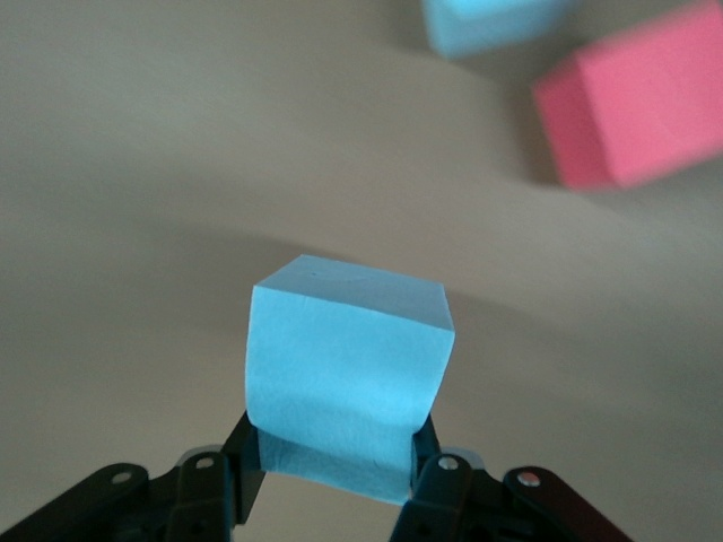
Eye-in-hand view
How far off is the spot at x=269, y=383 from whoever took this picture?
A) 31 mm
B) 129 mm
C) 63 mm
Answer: B
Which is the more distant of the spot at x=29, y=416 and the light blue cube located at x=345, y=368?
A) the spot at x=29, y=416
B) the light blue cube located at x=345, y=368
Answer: A
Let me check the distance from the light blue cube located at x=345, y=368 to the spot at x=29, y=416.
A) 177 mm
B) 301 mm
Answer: B
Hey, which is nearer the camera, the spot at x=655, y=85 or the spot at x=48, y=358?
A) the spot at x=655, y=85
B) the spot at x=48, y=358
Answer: A
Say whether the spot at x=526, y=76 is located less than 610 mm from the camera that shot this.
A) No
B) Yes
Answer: B
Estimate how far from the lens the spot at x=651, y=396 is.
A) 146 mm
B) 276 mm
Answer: B
